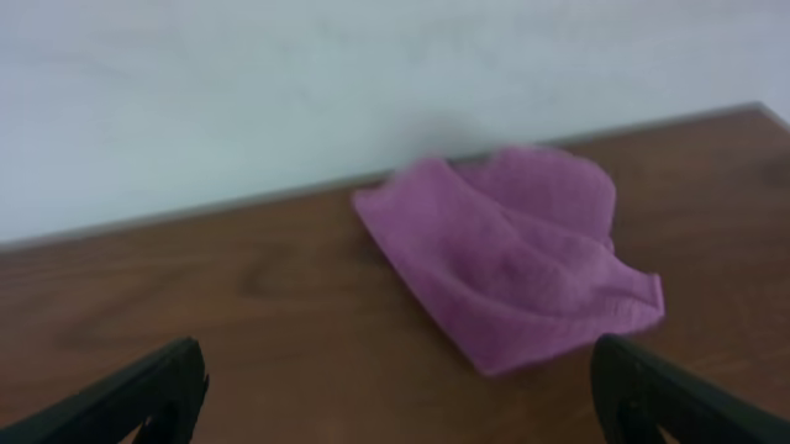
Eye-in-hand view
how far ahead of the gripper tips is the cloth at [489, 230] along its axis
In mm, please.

~212 mm

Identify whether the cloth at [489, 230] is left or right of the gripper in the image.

right

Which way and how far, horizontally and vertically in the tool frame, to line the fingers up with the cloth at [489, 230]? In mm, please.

75 mm to the right, 66 mm down

